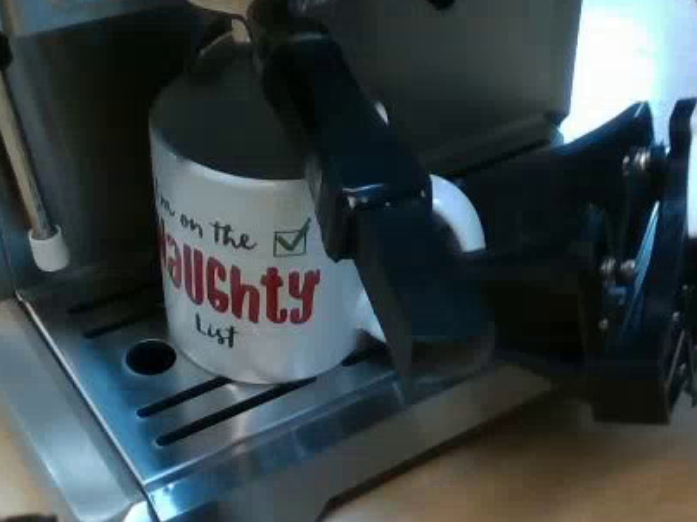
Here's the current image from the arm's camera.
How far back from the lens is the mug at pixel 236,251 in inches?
13.7 inches

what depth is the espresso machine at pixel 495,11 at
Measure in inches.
19.0 inches

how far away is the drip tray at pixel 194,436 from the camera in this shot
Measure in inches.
14.6 inches

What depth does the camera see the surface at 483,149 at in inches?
20.5 inches

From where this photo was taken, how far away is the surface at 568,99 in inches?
21.7 inches

